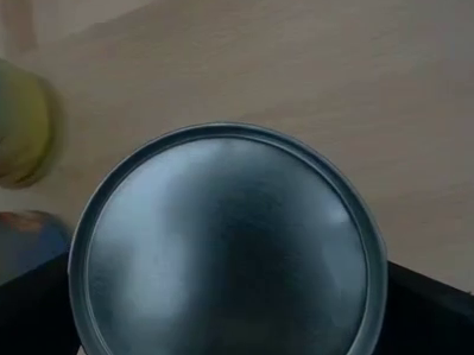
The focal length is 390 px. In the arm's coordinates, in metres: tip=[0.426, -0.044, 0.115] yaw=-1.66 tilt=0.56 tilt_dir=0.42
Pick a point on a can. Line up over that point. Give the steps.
Can: at (227, 267)
Where the gripper would land: (227, 268)
Offset right in the picture ≈ 0.005 m
Offset up in the picture ≈ 0.001 m
Picture right, in the arm's axes = (cos(yaw), sin(yaw)) = (cos(-1.66), sin(-1.66)) = (-0.089, -0.996)
Picture up, in the arm's axes = (-sin(yaw), cos(yaw)) = (0.996, -0.089)
Move = offset right * picture right + offset up * picture up = 0.005 * (-0.089, -0.996) + 0.001 * (0.996, -0.089) = (0.001, -0.005) m
Target = tip + move = (0.426, -0.044) + (0.001, -0.005) = (0.427, -0.049) m
Length of the move = sqrt(0.001^2 + (-0.005)^2) = 0.005 m
Lined up to begin with (within 0.02 m)? 0.005 < 0.02, so yes
